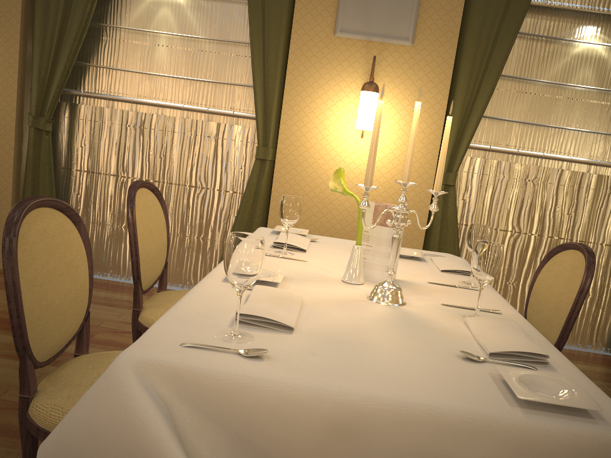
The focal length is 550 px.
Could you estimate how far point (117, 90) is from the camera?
4026 mm

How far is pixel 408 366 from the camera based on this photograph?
1.18 metres

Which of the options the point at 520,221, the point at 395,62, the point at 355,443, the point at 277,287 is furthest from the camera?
the point at 520,221

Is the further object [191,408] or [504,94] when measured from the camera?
[504,94]

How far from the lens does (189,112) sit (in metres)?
4.01

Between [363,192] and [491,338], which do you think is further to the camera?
[363,192]

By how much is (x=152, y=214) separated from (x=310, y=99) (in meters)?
1.75

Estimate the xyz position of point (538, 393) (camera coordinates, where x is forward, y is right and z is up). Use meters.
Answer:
(1.13, 0.48, -0.34)

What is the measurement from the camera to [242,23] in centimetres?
390

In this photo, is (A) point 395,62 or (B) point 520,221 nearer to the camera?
(A) point 395,62

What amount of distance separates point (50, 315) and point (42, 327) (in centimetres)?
5

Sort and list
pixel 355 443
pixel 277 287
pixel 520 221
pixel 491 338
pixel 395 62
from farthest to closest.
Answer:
pixel 520 221 → pixel 395 62 → pixel 277 287 → pixel 491 338 → pixel 355 443

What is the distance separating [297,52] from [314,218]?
1114 mm

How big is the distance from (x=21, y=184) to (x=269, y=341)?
3.52 m

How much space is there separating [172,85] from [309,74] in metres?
1.03

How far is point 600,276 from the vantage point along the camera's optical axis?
3.92m

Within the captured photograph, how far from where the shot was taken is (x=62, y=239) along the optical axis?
158 centimetres

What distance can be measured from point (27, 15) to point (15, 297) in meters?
3.24

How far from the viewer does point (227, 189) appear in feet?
13.2

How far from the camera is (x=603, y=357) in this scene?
387cm

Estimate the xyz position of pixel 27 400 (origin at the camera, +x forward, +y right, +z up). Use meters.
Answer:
(1.42, -0.71, -0.44)

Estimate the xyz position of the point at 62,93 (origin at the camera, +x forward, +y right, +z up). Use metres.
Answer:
(4.00, -1.75, 0.98)

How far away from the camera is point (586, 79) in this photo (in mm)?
3796
